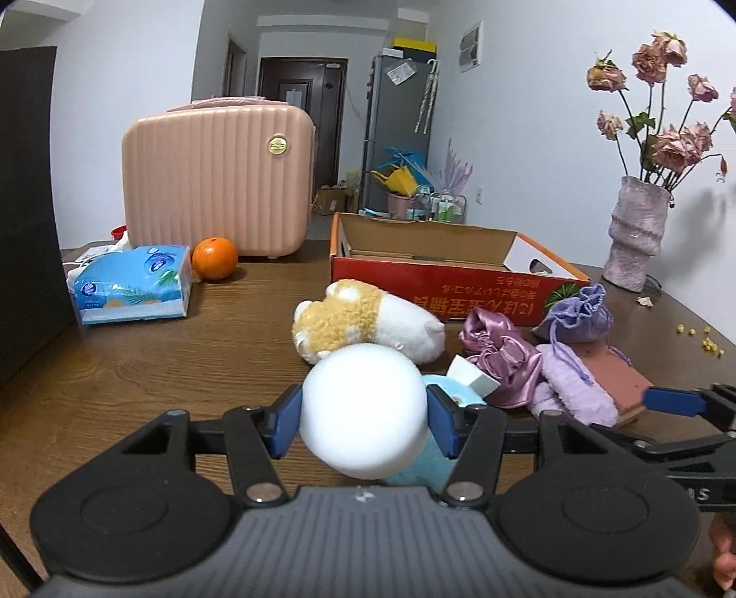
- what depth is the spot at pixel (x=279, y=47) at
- That's 350.6 centimetres.
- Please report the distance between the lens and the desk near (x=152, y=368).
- Depth: 26.4 centimetres.
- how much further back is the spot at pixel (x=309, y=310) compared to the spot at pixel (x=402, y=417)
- Approximately 15.6 centimetres.
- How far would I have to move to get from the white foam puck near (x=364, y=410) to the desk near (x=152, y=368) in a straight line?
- Around 23.9 centimetres, point to point.
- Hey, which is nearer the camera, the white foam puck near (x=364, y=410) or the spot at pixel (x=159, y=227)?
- It looks like the white foam puck near (x=364, y=410) is nearer.
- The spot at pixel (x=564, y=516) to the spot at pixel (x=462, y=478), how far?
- Close to 2.4 centimetres.
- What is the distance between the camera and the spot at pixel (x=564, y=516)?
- The spot at pixel (x=564, y=516) sits about 4.6 centimetres away.
